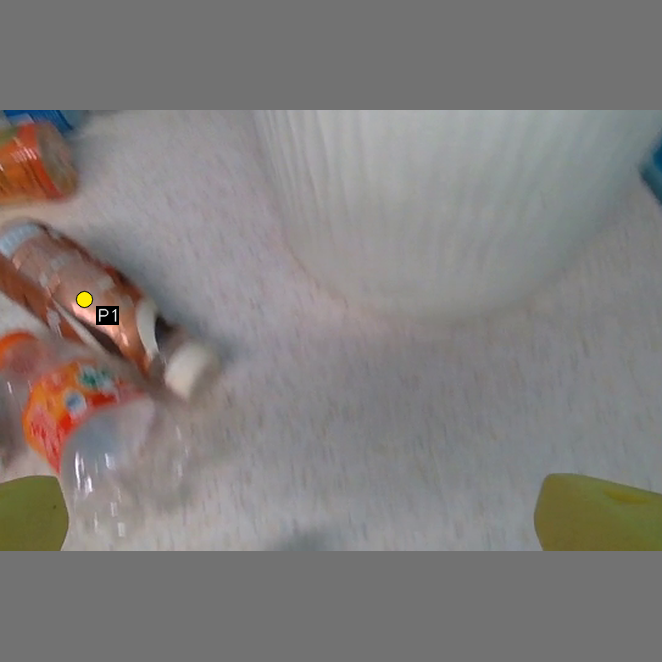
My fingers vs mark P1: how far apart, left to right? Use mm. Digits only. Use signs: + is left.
+125
